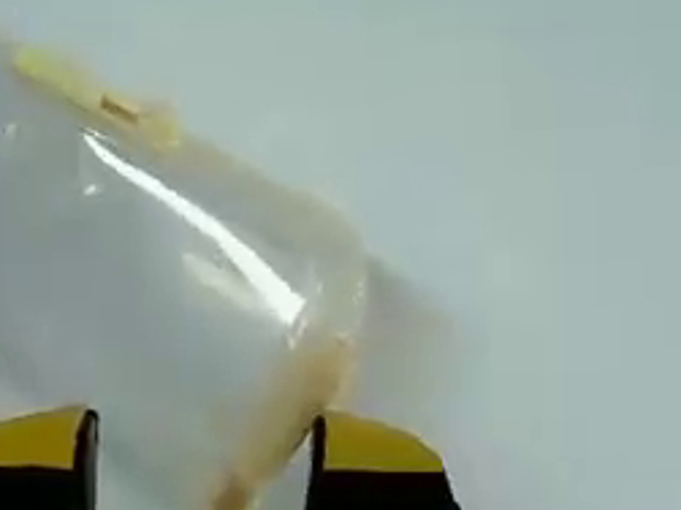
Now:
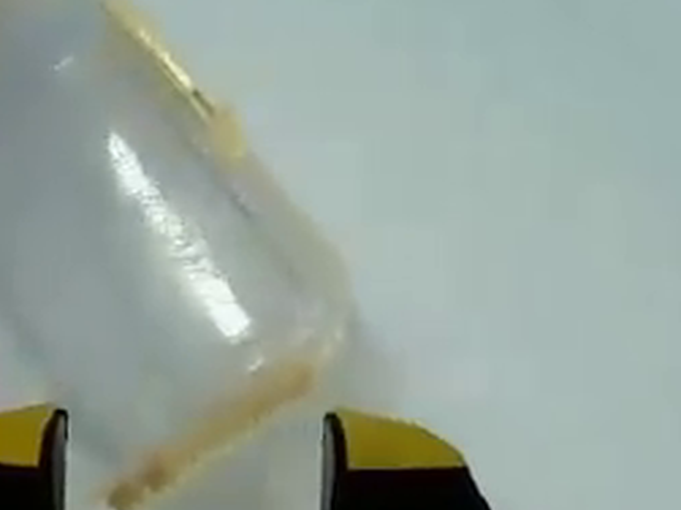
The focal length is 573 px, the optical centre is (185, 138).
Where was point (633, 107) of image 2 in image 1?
out of view
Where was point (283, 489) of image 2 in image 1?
hidden
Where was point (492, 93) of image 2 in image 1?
[461, 20]
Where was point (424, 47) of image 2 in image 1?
out of view
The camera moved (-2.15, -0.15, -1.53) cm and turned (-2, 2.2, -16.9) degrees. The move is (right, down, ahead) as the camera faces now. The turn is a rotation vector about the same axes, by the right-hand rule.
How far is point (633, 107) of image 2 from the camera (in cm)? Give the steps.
Same point in image 1: out of view, so can't triangulate
Estimated depth ~ 19.8 cm
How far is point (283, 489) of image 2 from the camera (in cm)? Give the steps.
Same point in image 1: hidden, so can't triangulate
Estimated depth ~ 17.7 cm
